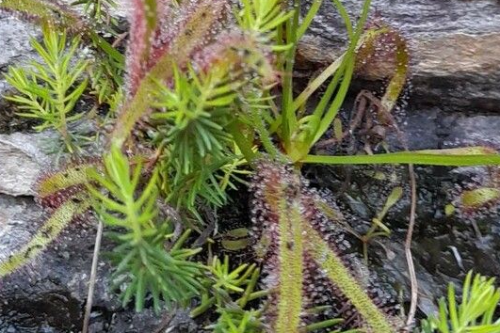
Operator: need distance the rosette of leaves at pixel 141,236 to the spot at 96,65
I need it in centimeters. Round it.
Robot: Roughly 10 centimeters
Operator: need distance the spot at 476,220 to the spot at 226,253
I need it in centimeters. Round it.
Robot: Roughly 9 centimeters
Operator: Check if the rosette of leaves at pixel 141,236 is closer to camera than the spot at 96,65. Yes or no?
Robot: Yes
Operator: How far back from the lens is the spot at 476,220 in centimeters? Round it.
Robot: Roughly 31 centimeters
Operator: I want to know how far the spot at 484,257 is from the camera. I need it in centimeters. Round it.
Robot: Roughly 30 centimeters
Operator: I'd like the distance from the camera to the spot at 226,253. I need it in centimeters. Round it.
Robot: Roughly 29 centimeters
